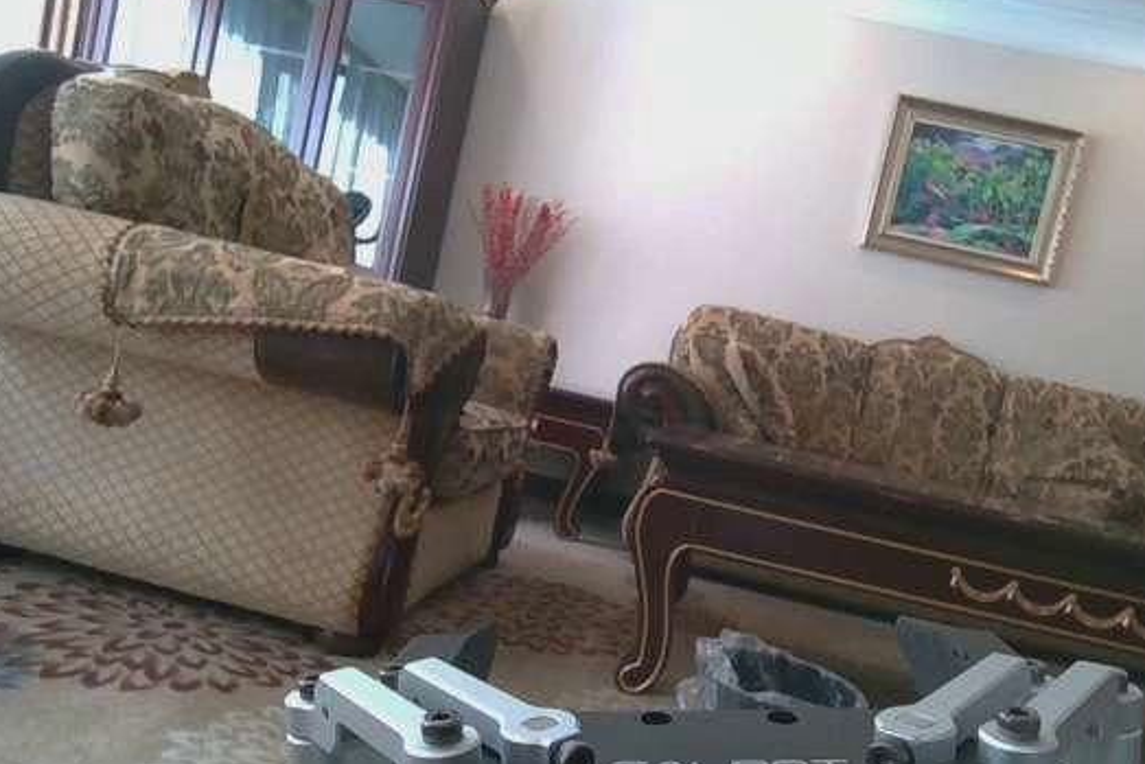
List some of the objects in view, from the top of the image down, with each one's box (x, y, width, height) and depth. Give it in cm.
framed landscape painting: [865, 96, 219, 189]; 360.2 cm
red flower bouquet: [482, 184, 92, 133]; 365.4 cm
vase: [484, 274, 28, 46]; 362.9 cm
wooden side table: [532, 387, 81, 152]; 297.2 cm
grey plastic bag: [676, 628, 193, 81]; 120.9 cm

